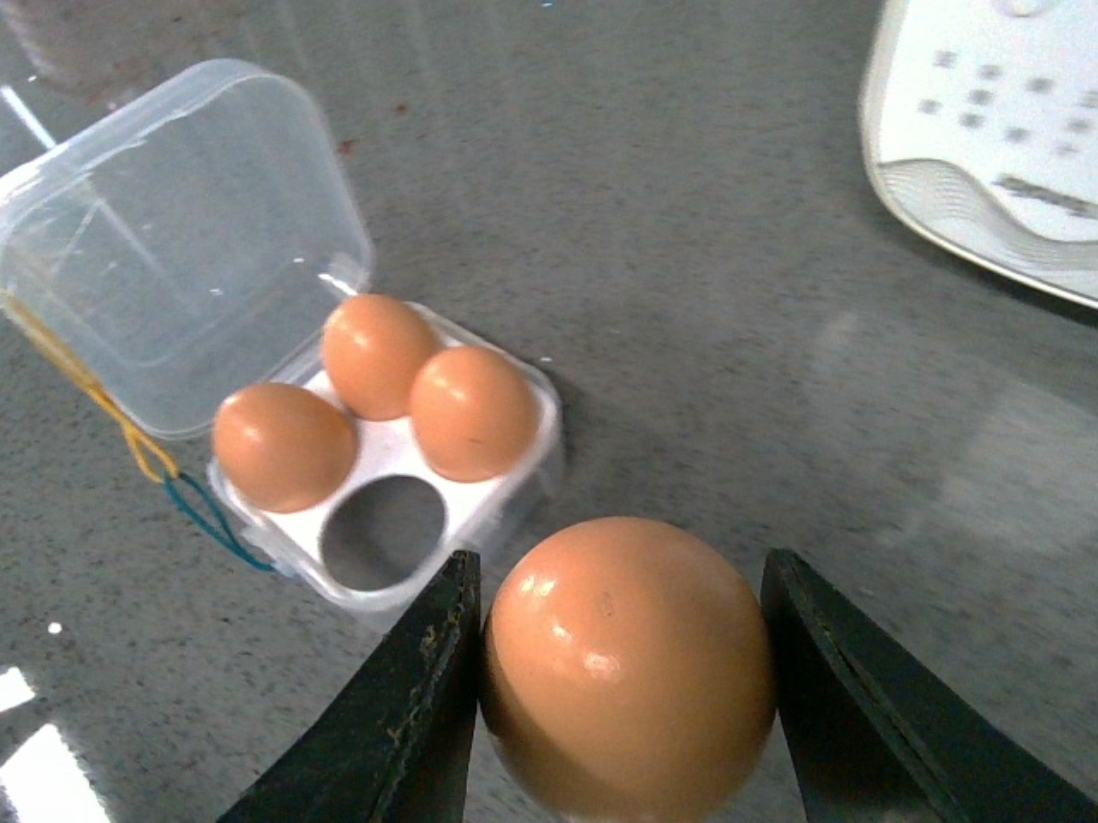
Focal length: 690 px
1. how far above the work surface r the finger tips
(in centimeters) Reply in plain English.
The fingertips are 12.0 cm off the work surface.
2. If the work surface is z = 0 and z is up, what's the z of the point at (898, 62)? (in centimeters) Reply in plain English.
Relative to the work surface, the height of the point at (898, 62) is 8.7 cm.
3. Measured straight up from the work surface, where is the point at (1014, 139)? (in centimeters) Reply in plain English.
Measured up from the work surface, the point at (1014, 139) is at 7.1 cm.
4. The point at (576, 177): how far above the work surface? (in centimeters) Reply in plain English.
Measured up from the work surface, the point at (576, 177) is at 0.0 cm.
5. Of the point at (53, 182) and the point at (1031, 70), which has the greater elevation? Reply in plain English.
The one that's higher is the point at (53, 182).
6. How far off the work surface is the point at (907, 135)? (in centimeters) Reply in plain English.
The point at (907, 135) is 6.2 cm above the work surface.
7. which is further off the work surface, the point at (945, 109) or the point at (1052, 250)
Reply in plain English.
Of the point at (945, 109) and the point at (1052, 250), the point at (945, 109) is higher.
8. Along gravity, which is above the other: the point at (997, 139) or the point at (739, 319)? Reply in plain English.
Of the point at (997, 139) and the point at (739, 319), the point at (997, 139) is higher.
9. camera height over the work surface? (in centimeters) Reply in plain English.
The lens's height over the work surface is 21.4 cm.
